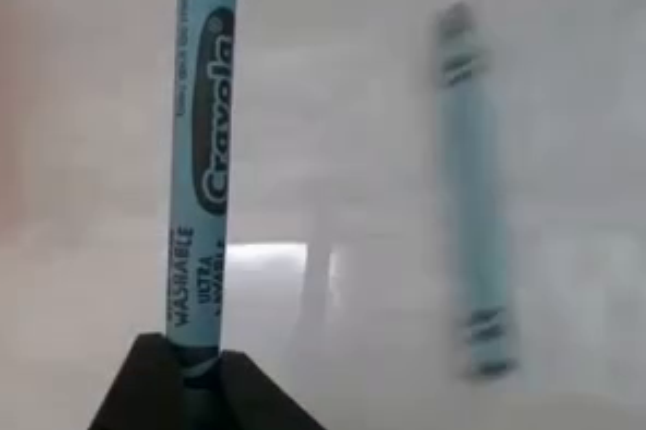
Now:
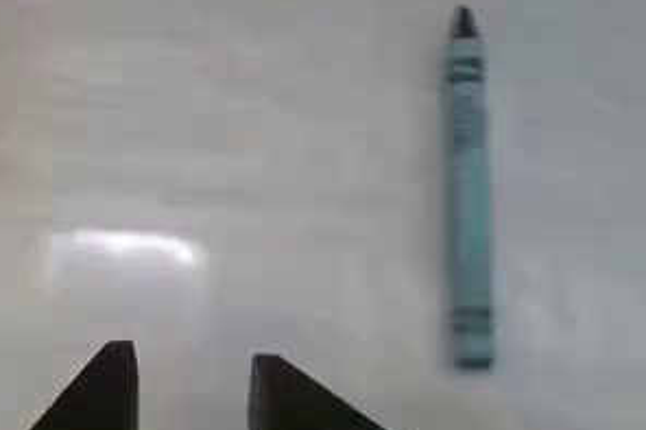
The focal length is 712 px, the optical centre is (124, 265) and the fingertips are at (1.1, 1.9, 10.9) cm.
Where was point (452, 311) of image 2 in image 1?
[470, 317]
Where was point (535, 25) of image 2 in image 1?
[532, 9]
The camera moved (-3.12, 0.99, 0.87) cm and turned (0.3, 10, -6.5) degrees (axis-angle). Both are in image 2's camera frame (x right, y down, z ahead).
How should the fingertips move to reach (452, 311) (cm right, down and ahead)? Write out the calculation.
In image 1: (470, 317)
Lens distortion: small
Corrected for the turn = (470, 317) rotated by (-0.3, -10, 6.5) degrees = (320, 347)
Shift in x = 320 - 452 = -132 px
Pixels from centre = 320 - 124 = 196 px
Depth = (focal length * move right - pixels from centre * move ahead) / shift = (712 * (-3.12) - 196 * 0.87) / (-132) = (-2221.44 - 170.52) / (-132) = -2391.96 / (-132) = 18.1 cm
Right of the camera = (x - centre x) * depth / focal length = (452 - 124) * 18.1 / 712 = 8.3 cm
Down from the camera = (y - centre y) * depth / focal length = (311 - 265) * 18.1 / 712 = 1.2 cm
From the fingertips = (right, down, depth) - fingertips = (8.3, 1.2, 18.1) - (1.1, 1.9, 10.9) = (7.2, -0.7, 7.2) cm
Would closing now pinch that exact spot? no
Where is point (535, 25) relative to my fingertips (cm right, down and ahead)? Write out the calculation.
In image 1: (532, 9)
Lens distortion: small
Corrected for the turn = (532, 9) rotated by (-0.3, -10, 6.5) degrees = (403, 71)
Shift in x = 403 - 535 = -132 px
Pixels from centre = 403 - 124 = 279 px
Depth = (focal length * move right - pixels from centre * move ahead) / shift = (712 * (-3.12) - 279 * 0.87) / (-132) = (-2221.44 - 242.73) / (-132) = -2464.17 / (-132) = 18.7 cm
Right of the camera ~ 11.0 cm
Down from the camera ~ -6.4 cm
From the fingertips = (right, down, depth) - fingertips = (11.0, -6.4, 18.7) - (1.1, 1.9, 10.9) = (9.9, -8.3, 7.8) cm
Would closing now pinch that exact spot? no
